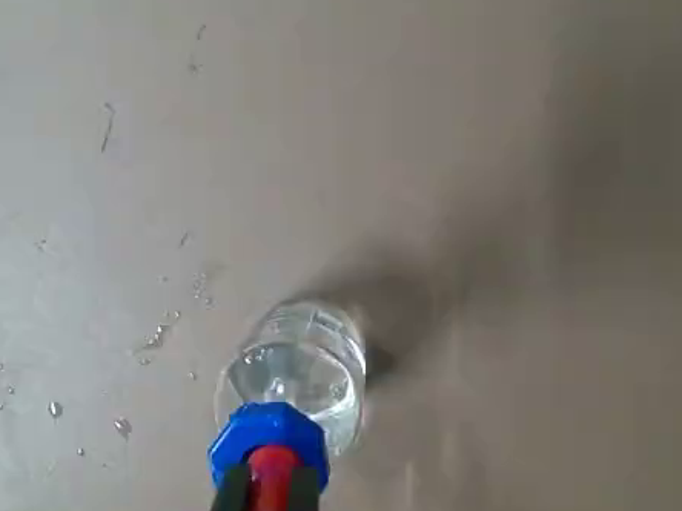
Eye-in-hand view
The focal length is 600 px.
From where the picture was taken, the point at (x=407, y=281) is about 26.8cm away.
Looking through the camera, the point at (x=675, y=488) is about 28.1cm away.
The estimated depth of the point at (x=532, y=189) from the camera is 26.0cm.
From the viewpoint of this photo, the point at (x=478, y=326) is 27.0cm away.
